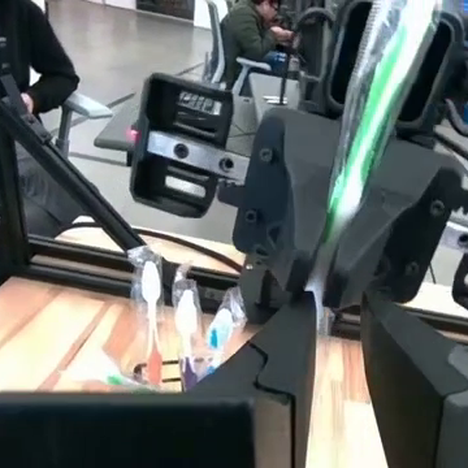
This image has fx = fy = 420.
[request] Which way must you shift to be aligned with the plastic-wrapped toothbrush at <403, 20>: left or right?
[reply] right
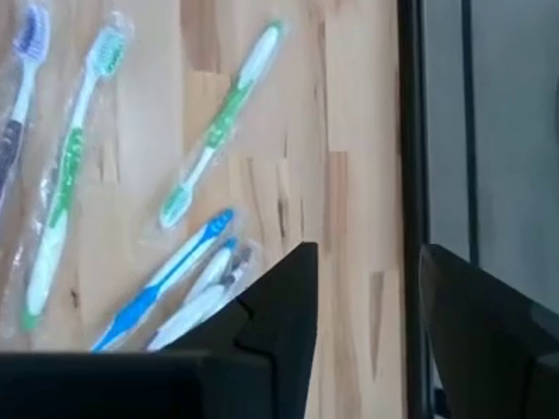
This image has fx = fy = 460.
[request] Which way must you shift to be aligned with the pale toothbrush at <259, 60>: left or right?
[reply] left
